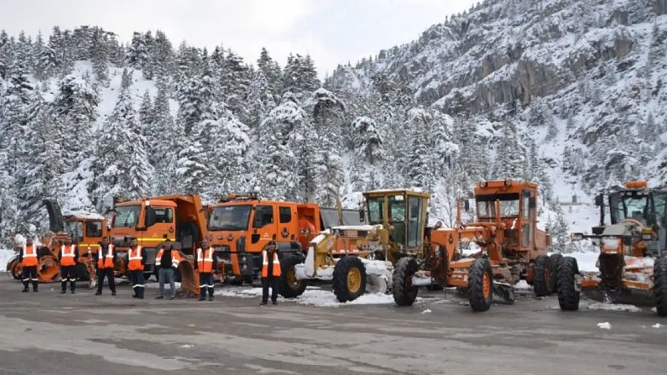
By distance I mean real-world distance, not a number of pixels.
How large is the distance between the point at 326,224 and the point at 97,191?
28631 mm

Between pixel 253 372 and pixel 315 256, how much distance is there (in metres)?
9.58

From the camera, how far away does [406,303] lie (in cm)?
1509

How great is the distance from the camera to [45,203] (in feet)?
82.1

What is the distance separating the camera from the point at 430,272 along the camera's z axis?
15.4 metres

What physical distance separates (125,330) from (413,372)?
17.9ft

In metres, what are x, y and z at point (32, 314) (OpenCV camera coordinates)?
(-6.02, 2.53, 12.82)

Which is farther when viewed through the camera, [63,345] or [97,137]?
[97,137]

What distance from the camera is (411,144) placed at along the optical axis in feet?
220

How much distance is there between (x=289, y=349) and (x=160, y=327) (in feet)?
10.8

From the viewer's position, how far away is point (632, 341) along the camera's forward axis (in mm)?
9695

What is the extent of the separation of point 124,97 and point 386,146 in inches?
1257

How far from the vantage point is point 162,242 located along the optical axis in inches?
869

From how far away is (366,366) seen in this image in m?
7.62

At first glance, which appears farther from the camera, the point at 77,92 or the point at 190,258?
the point at 77,92

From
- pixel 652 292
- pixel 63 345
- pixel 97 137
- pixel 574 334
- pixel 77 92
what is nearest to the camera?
pixel 63 345

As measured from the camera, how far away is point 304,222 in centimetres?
2233

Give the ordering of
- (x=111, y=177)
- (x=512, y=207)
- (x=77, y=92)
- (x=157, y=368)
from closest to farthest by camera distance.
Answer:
1. (x=157, y=368)
2. (x=512, y=207)
3. (x=111, y=177)
4. (x=77, y=92)

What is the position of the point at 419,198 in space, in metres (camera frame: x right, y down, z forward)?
(2.47, 0.31, 18.38)

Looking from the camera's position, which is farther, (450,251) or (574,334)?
(450,251)

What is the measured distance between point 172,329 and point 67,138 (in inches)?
1951

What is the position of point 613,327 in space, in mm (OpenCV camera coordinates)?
(5003, 2499, 11445)

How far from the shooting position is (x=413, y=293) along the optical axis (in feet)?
49.4
